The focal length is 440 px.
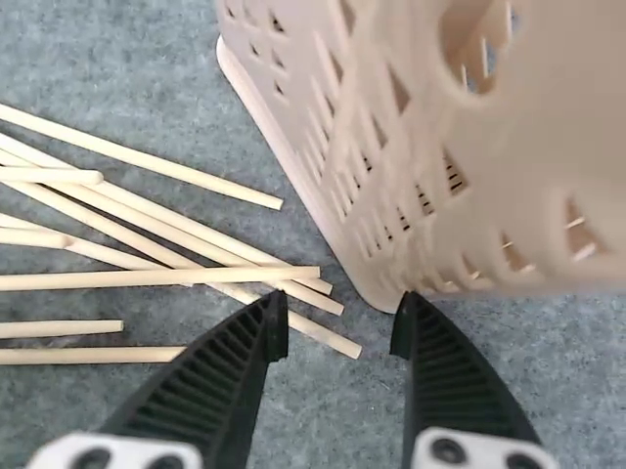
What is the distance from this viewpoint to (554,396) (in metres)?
0.169

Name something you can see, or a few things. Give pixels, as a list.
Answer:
- basket (440, 147)

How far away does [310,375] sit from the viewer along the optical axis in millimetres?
165

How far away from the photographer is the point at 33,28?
0.188m

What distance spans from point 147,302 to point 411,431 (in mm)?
118

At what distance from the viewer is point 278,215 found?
0.581 ft

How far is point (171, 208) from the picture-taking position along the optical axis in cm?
17.4

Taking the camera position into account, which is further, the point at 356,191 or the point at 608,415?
the point at 608,415

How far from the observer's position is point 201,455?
7.7cm

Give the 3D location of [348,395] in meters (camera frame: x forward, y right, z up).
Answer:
(0.164, 0.010, -0.060)

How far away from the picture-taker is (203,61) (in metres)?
0.191

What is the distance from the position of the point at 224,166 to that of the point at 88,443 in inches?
4.90

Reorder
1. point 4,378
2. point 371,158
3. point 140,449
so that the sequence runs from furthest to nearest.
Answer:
point 4,378, point 371,158, point 140,449

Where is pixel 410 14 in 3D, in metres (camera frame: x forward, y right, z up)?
(0.063, 0.013, 0.032)

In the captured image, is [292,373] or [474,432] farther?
[292,373]

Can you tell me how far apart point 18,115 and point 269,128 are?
0.326 ft

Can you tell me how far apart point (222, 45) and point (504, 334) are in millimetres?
165

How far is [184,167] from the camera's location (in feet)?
0.570
